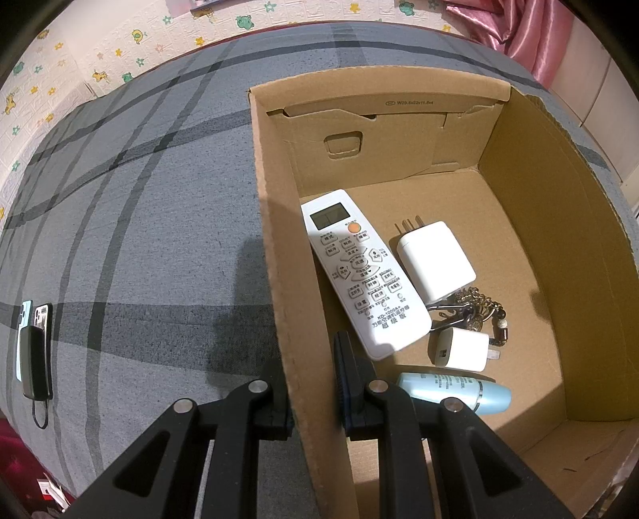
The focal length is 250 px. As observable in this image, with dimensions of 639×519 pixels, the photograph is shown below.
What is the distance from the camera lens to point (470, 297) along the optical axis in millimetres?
158

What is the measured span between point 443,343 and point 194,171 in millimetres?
308

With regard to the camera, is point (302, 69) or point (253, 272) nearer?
point (253, 272)

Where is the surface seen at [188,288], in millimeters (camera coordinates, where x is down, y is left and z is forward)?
(10, 111, 195)

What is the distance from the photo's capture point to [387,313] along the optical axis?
0.485 ft

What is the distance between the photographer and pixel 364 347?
143mm

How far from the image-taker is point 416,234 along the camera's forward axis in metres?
0.162

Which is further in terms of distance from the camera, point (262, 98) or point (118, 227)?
point (118, 227)

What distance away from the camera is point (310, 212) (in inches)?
7.63

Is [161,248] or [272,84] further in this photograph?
[161,248]

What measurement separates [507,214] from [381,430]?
0.236 meters

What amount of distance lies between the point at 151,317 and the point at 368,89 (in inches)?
9.96

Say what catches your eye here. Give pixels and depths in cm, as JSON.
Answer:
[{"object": "white remote", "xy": [362, 272], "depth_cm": 16.2}, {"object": "large white charger", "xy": [437, 260], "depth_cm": 15.5}, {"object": "small white plug", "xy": [459, 350], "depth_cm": 13.0}, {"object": "grey plaid bedspread", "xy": [139, 239], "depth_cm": 22.3}, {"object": "cardboard box", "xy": [275, 279], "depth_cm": 7.2}, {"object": "pale blue tube", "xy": [459, 391], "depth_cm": 12.2}]

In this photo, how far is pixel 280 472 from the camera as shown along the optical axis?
0.437ft

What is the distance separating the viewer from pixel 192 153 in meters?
0.269

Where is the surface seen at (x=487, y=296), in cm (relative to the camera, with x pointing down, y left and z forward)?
(1.6, -13.8, 16.4)

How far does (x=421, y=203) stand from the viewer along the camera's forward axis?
20.0 centimetres

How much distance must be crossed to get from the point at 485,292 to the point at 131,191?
1.400ft
